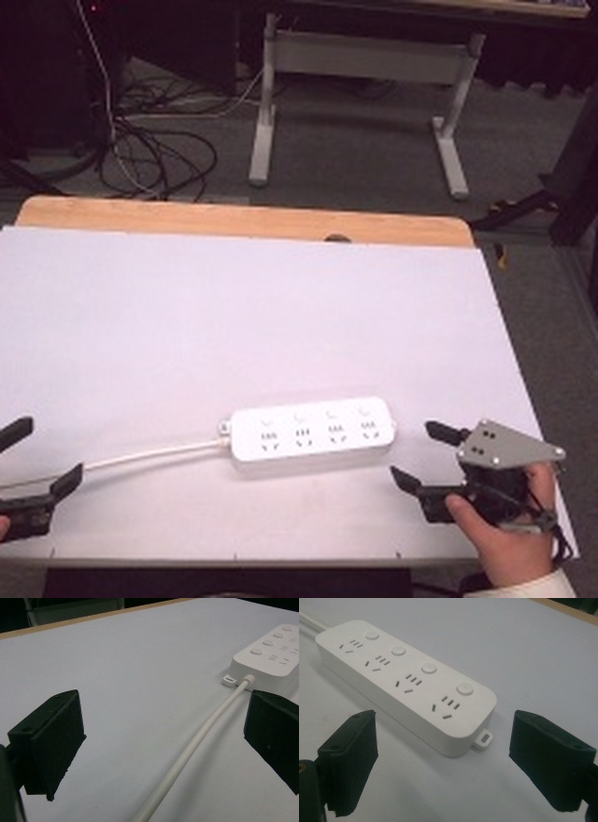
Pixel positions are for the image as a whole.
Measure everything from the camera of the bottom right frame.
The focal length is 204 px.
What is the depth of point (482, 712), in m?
0.167
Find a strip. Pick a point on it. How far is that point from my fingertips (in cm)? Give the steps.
Where the fingertips would meet: at (437, 725), depth ≈ 11.2 cm
Strip: at (405, 682), depth ≈ 18.4 cm
Forward = object depth - fingertip depth = 18.4 - 11.2 = 7.2 cm
Right of the fingertips ≈ -2.2 cm
Down from the fingertips ≈ -3.4 cm
Total distance = √(forward² + right² + down²) = √(7.2² + (-2.2)² + (-3.4)²) = 8.3 cm
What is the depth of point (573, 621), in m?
0.344
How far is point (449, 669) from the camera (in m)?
0.199
